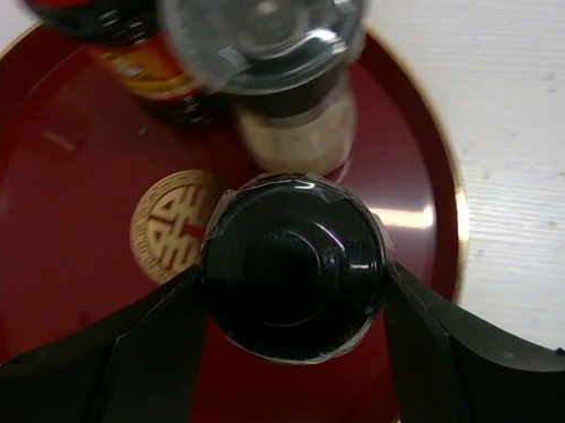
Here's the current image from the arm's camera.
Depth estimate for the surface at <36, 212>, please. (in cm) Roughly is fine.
~27cm
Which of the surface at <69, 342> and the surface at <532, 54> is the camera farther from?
the surface at <532, 54>
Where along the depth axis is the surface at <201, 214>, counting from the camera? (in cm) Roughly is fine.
~26cm
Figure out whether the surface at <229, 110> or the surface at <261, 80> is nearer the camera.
the surface at <261, 80>
